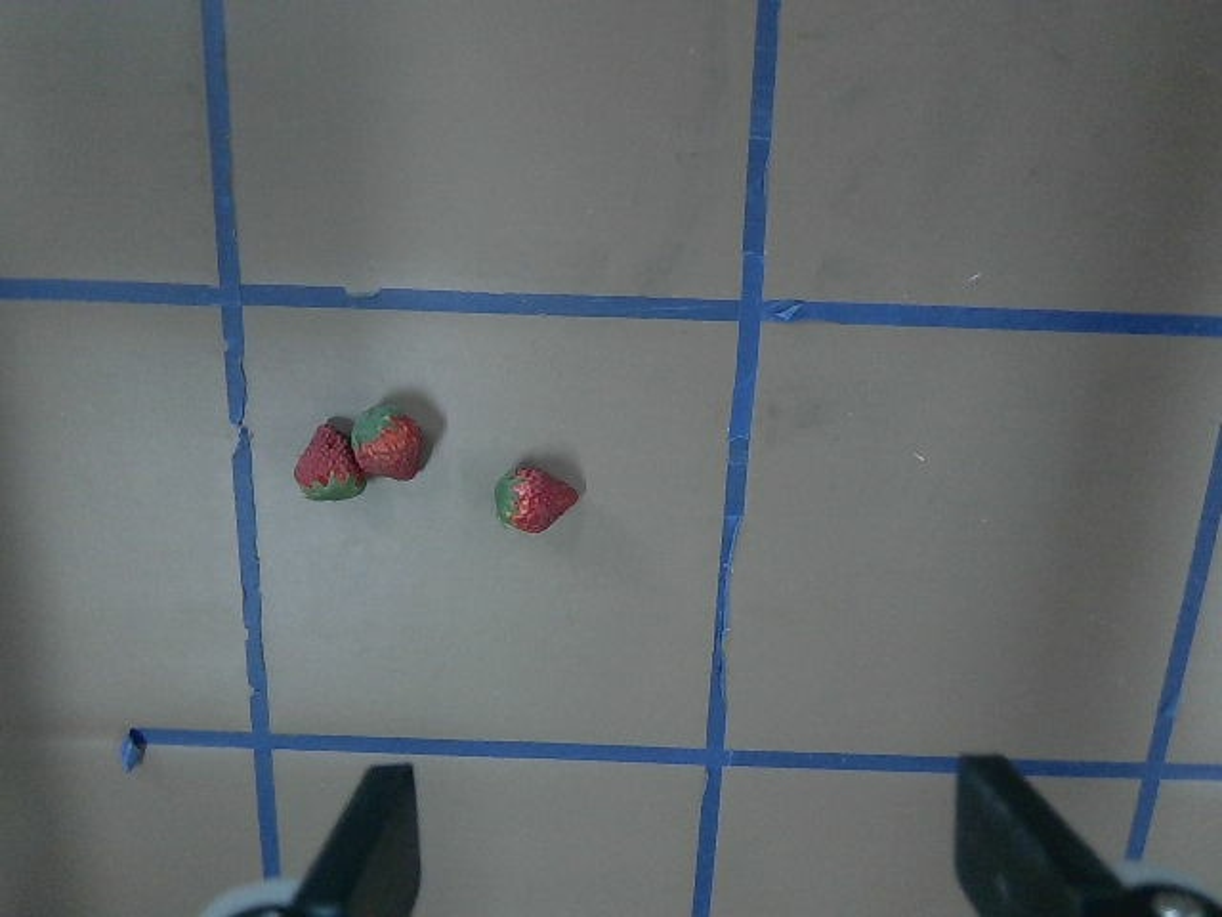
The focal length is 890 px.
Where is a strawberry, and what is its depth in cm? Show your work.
Location: (531, 497)
Opposite edges: (504, 523), (551, 476)
Size in the image = sqrt((551 - 504)^2 + (523 - 476)^2) = 66 px
True size ≈ 3.1 cm
Depth = focal length * true size / size in the image = 890 * 3.1 / 66 = 41.8 cm
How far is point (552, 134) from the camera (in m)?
0.39
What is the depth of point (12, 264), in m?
0.41
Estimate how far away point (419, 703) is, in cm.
46.7
